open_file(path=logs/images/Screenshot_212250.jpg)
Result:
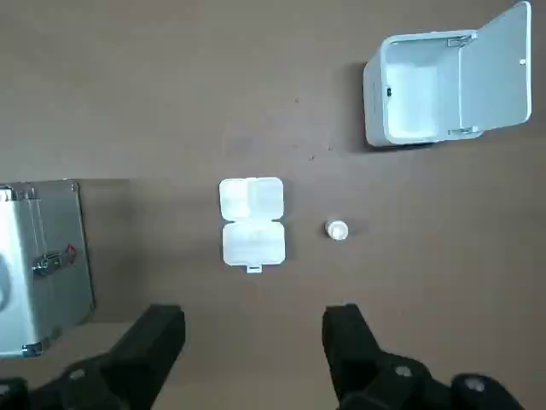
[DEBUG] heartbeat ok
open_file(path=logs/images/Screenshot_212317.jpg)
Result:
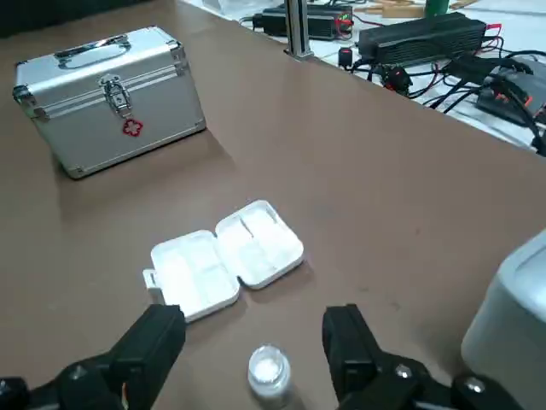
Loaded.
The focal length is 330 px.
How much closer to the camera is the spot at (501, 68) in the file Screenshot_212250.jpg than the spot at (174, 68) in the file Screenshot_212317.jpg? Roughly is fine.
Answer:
0.10 m
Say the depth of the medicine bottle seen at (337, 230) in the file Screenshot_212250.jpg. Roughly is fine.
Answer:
approx. 0.55 m
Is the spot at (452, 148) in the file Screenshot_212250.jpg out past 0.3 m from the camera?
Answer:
yes
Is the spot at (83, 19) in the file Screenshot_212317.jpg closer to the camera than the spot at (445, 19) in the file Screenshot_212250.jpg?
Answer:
no
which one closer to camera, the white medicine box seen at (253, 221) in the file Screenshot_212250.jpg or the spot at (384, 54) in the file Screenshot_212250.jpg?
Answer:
the spot at (384, 54) in the file Screenshot_212250.jpg
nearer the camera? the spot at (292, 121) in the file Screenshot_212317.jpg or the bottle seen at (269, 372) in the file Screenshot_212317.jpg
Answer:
the bottle seen at (269, 372) in the file Screenshot_212317.jpg
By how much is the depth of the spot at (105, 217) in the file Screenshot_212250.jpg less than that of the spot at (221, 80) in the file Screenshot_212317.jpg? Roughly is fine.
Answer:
0.18 m
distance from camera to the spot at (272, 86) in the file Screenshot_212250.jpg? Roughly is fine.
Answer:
approx. 0.57 m
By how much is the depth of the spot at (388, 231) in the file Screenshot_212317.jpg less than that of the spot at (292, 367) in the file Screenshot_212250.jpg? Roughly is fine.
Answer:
0.25 m
